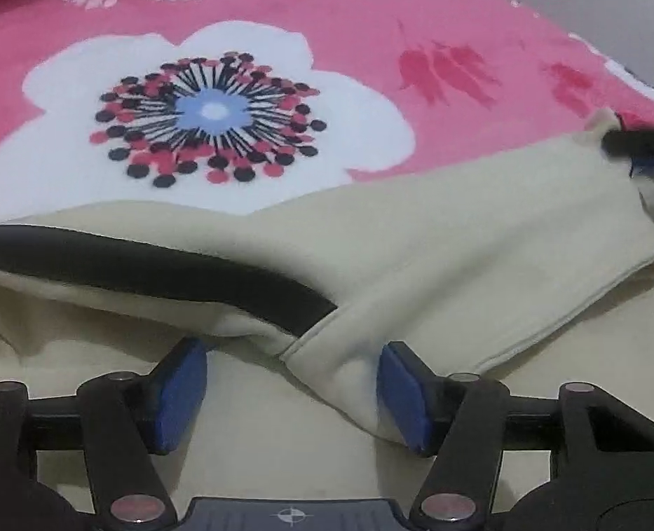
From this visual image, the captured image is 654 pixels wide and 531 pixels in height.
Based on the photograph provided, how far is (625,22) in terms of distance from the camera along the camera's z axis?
113.2 centimetres

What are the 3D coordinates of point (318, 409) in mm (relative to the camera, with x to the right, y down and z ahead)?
(-2, 41, 145)

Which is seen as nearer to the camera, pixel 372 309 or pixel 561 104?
pixel 372 309

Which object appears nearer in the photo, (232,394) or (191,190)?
(232,394)

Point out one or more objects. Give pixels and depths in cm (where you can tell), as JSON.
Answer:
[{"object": "bed", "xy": [467, 4], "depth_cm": 57.1}, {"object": "black collar band", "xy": [124, 256]}, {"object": "beige garment", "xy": [432, 221]}]

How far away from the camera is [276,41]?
349 mm

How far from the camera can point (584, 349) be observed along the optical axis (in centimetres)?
18.0

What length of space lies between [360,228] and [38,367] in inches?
4.39

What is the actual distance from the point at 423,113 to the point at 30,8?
30.6 cm

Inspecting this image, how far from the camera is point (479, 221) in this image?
19.5 centimetres

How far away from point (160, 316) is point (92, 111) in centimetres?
16.3

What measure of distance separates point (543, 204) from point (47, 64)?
288 mm

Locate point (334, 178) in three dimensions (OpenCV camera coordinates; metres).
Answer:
(0.004, -0.041, 0.248)

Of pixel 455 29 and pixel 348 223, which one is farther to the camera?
pixel 455 29

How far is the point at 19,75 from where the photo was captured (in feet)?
0.850

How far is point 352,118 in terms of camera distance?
0.969 feet

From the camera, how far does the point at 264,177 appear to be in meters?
0.238

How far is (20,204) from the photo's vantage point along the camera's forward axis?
0.194m
